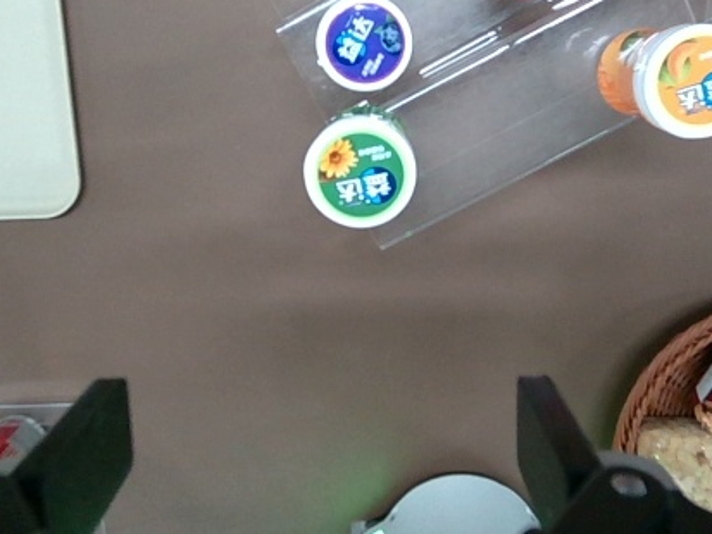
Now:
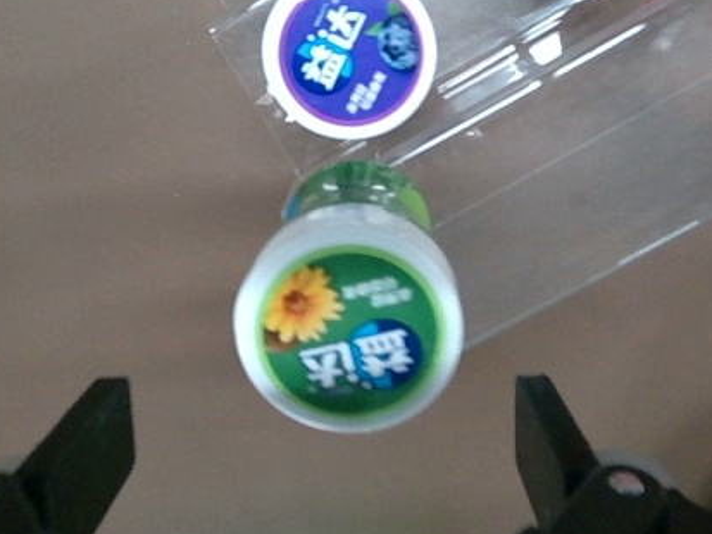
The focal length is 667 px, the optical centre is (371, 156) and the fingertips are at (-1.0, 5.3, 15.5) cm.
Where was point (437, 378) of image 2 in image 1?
[402, 198]
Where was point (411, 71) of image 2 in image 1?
[397, 53]
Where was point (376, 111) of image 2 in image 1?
[378, 75]
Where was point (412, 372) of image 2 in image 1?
[390, 195]
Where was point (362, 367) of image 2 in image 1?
[366, 192]
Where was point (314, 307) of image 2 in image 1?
[343, 159]
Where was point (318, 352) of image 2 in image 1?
[344, 183]
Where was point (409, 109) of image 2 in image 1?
[396, 74]
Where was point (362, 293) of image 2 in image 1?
[367, 153]
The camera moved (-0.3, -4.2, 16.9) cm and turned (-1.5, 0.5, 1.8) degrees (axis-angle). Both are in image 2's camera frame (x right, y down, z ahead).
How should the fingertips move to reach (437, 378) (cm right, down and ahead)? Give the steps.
Same point in image 1: (402, 198)
Lens distortion: small
Without the rotation = (402, 198) rotated by (1.5, -0.5, -1.8) degrees = (397, 180)
Parallax in y = 180 - 378 = -198 px
Pixels from centre = 180 - 156 = 24 px
Depth = (focal length * move down - pixels from centre * move ahead) / parallax = (667 * (-4.2) - 24 * 16.9) / (-198) = (-2801.4 - 405.6) / (-198) = -3207 / (-198) = 16.2 cm
Right of the camera = (x - centre x) * depth / focal length = (437 - 371) * 16.2 / 667 = 1.6 cm
Down from the camera = (y - centre y) * depth / focal length = (378 - 156) * 16.2 / 667 = 5.4 cm
Offset = (right, down, depth) - fingertips = (1.6, 5.4, 16.2) - (-1.0, 5.3, 15.5) = (2.6, 0.1, 0.7) cm
Would the fingertips close on that exact spot? maybe
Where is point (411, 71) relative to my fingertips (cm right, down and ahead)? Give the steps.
Same point in image 1: (397, 53)
Lens distortion: small
Without the rotation = (397, 53) rotated by (1.5, -0.5, -1.8) degrees = (388, 34)
Parallax in y = 34 - 71 = -37 px
Pixels from centre = 34 - 156 = -122 px
Depth = (focal length * move down - pixels from centre * move ahead) / parallax = (667 * (-4.2) - (-122) * 16.9) / (-37) = (-2801.4 - (-2061.8)) / (-37) = -739.6 / (-37) = 20.0 cm
Right of the camera = (x - centre x) * depth / focal length = (411 - 371) * 20.0 / 667 = 1.2 cm
Down from the camera = (y - centre y) * depth / focal length = (71 - 156) * 20.0 / 667 = -2.5 cm
Offset = (right, down, depth) - fingertips = (1.2, -2.5, 20.0) - (-1.0, 5.3, 15.5) = (2.2, -7.8, 4.5) cm
Would the fingertips close on that exact spot? no
